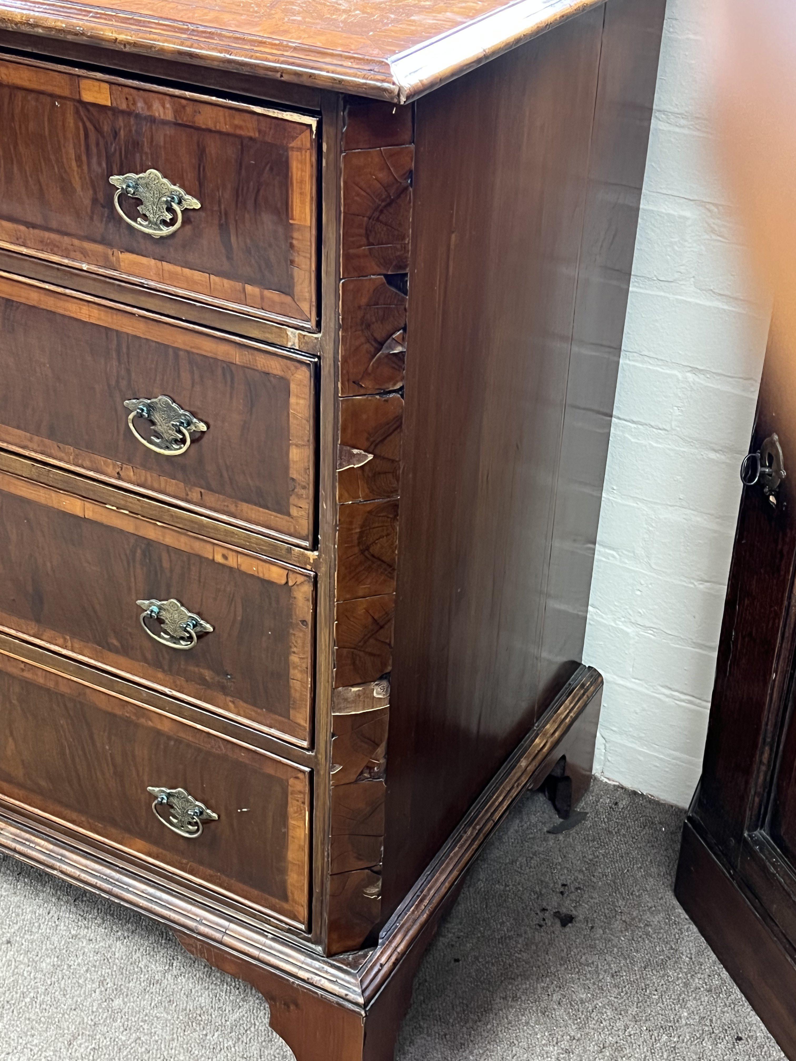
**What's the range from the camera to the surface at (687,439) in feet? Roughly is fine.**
Measured from the camera, the surface at (687,439) is 7 feet away.

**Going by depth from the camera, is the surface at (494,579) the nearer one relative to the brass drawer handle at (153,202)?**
no

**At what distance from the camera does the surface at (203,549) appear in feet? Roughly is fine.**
The surface at (203,549) appears at a camera distance of 6 feet.

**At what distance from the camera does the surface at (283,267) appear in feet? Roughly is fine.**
The surface at (283,267) appears at a camera distance of 5 feet.

